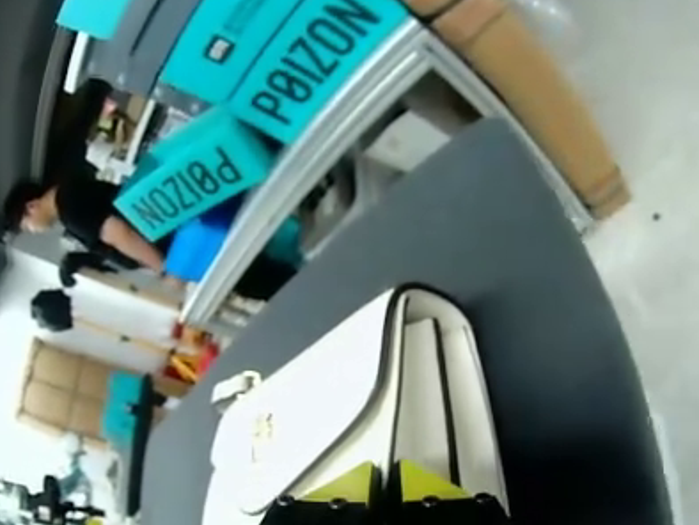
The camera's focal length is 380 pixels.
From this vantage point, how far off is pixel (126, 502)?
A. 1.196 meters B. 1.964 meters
A.

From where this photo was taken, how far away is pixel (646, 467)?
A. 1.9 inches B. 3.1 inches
B.

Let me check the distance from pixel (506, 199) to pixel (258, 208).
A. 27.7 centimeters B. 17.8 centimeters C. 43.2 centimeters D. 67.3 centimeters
D.

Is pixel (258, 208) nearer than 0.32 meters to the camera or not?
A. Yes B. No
B.

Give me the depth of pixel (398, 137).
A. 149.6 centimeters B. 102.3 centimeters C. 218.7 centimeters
B.

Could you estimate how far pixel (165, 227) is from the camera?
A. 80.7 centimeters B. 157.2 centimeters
A.

